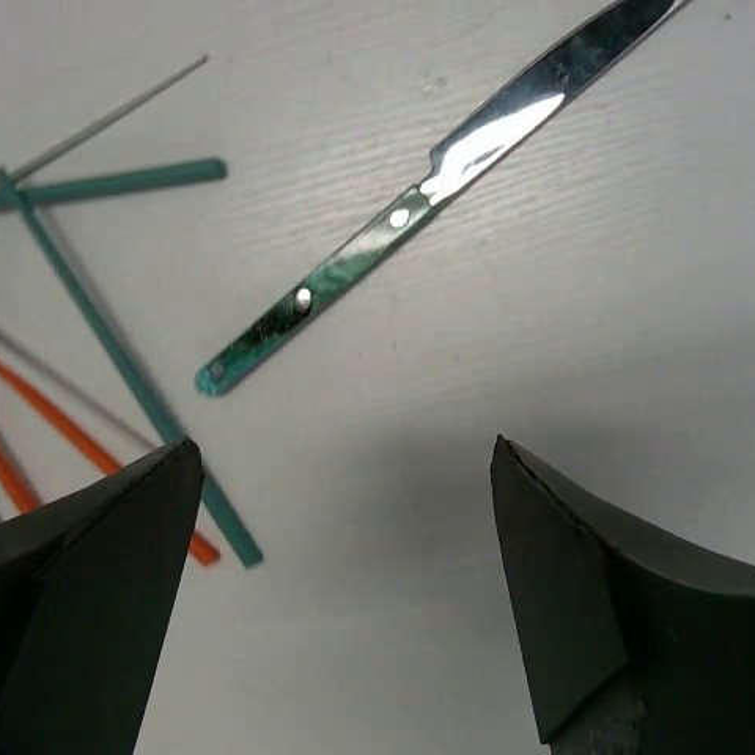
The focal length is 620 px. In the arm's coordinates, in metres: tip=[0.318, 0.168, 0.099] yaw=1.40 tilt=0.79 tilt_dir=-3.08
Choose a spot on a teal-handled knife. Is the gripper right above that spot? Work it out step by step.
Teal-handled knife: pixel (596, 46)
Going straight down, the gripper lands at: (409, 403)
Error right in the picture ≈ 0.061 m
Error up in the picture ≈ 0.121 m
Picture right, in the arm's axes = (cos(yaw), sin(yaw)) = (cos(1.40), sin(1.40)) = (0.170, 0.985)
Picture up, in the arm's axes = (-sin(yaw), cos(yaw)) = (-0.985, 0.170)
Move = error right * picture right + error up * picture up = 0.061 * (0.170, 0.985) + 0.121 * (-0.985, 0.170) = (-0.109, 0.081) m
New position = tip + move = (0.318, 0.168) + (-0.109, 0.081) = (0.209, 0.249) m
Distance to move = sqrt((-0.109)^2 + 0.081^2) = 0.136 m
Lined up (within 0.02 m)? 0.136 >= 0.02, so no
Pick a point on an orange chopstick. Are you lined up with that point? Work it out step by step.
Orange chopstick: pixel (68, 428)
Going straight down, the gripper lands at: (409, 403)
Error right in the picture ≈ -0.146 m
Error up in the picture ≈ -0.016 m
Picture right, in the arm's axes = (cos(yaw), sin(yaw)) = (cos(1.40), sin(1.40)) = (0.170, 0.985)
Picture up, in the arm's axes = (-sin(yaw), cos(yaw)) = (-0.985, 0.170)
Move = error right * picture right + error up * picture up = -0.146 * (0.170, 0.985) + (-0.016) * (-0.985, 0.170) = (-0.009, -0.147) m
New position = tip + move = (0.318, 0.168) + (-0.009, -0.147) = (0.309, 0.021) m
Distance to move = sqrt((-0.009)^2 + (-0.147)^2) = 0.147 m
Lined up (within 0.02 m)? 0.147 >= 0.02, so no
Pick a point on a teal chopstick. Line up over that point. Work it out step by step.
Teal chopstick: pixel (216, 502)
Going straight down, the gripper lands at: (409, 403)
Error right in the picture ≈ -0.079 m
Error up in the picture ≈ -0.044 m
Picture right, in the arm's axes = (cos(yaw), sin(yaw)) = (cos(1.40), sin(1.40)) = (0.170, 0.985)
Picture up, in the arm's axes = (-sin(yaw), cos(yaw)) = (-0.985, 0.170)
Move = error right * picture right + error up * picture up = -0.079 * (0.170, 0.985) + (-0.044) * (-0.985, 0.170) = (0.030, -0.085) m
New position = tip + move = (0.318, 0.168) + (0.030, -0.085) = (0.348, 0.083) m
Distance to move = sqrt(0.030^2 + (-0.085)^2) = 0.090 m
Lined up to begin with (within 0.02 m)? 0.090 >= 0.02, so no
